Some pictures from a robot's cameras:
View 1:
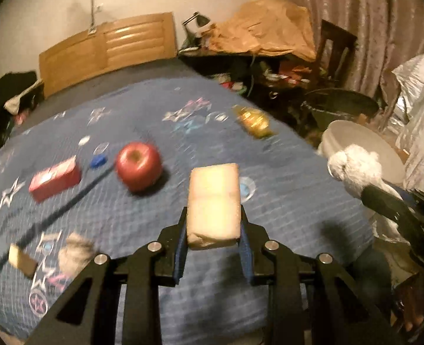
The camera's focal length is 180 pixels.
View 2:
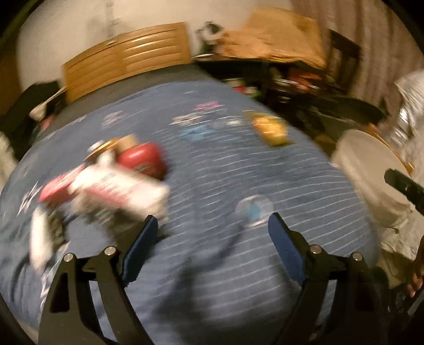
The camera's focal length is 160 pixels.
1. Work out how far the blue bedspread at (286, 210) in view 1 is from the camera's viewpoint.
Around 22.7 cm.
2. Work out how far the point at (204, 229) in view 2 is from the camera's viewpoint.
Around 18.7 cm.
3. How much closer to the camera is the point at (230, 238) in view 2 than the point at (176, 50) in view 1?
135.4 cm.
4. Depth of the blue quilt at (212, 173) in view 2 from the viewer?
Around 25.5 cm.
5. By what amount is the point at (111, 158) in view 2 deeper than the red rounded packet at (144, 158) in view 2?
Around 5.0 cm.
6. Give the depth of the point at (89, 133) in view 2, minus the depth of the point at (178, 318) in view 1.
33.5 cm.
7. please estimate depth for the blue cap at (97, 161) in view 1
Around 32.7 cm.
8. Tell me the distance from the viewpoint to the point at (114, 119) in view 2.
Around 51.7 cm.
